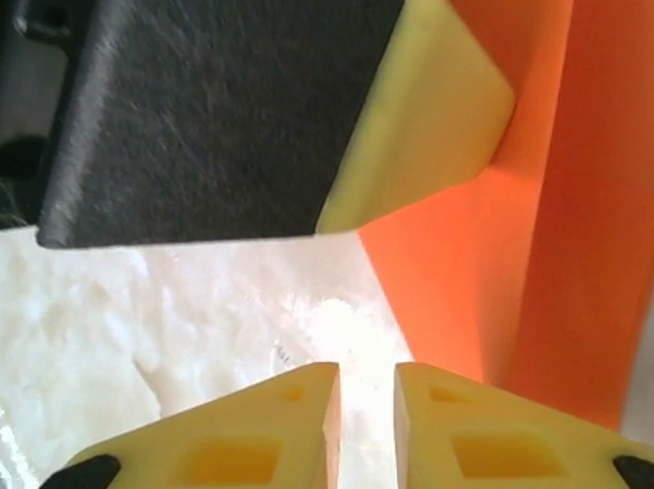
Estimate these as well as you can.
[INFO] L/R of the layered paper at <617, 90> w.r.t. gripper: right
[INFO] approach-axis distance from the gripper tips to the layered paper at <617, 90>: 5 cm
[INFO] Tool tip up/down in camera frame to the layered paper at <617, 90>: up
